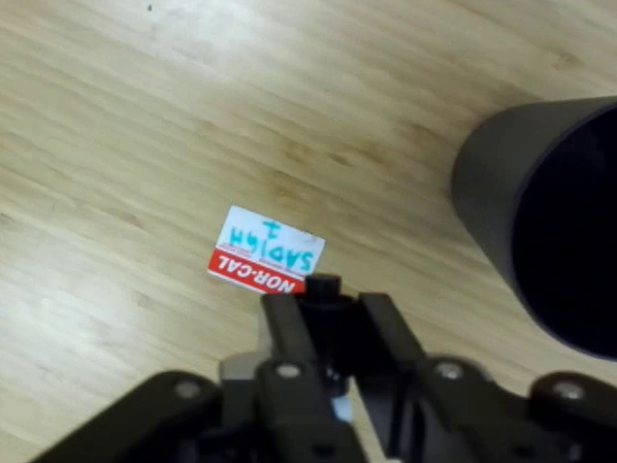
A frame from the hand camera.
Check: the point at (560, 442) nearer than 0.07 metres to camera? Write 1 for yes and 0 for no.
0
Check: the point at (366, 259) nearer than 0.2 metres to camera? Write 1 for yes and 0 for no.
0
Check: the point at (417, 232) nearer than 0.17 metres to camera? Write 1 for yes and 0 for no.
0
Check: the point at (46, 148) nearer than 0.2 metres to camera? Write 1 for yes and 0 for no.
0
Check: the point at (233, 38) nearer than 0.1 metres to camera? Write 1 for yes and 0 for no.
0
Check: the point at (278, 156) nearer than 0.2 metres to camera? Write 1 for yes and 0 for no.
0
